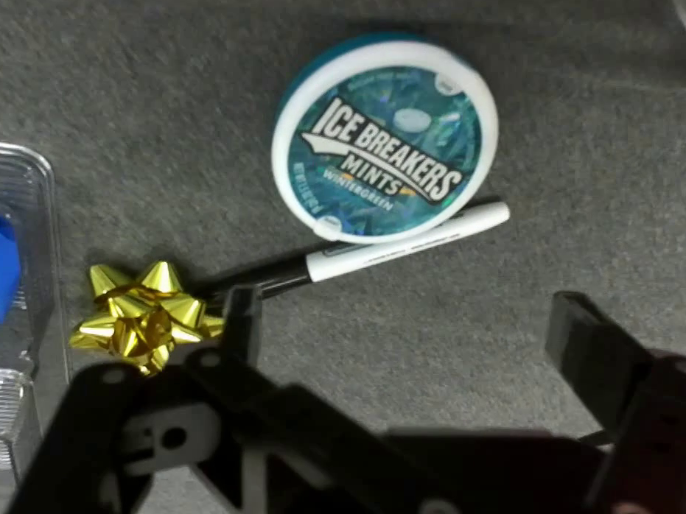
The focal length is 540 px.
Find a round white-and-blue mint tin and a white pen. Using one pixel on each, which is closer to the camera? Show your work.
Round white-and-blue mint tin: pixel (386, 132), depth: about 18.3 cm
White pen: pixel (304, 269), depth: about 23.8 cm
Compare the depths: 18.3 < 23.8
Closer: round white-and-blue mint tin
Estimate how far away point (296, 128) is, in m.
0.180
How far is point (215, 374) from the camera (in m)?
0.110
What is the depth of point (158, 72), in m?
0.182
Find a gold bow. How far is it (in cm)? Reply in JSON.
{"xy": [153, 317], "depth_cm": 23.0}
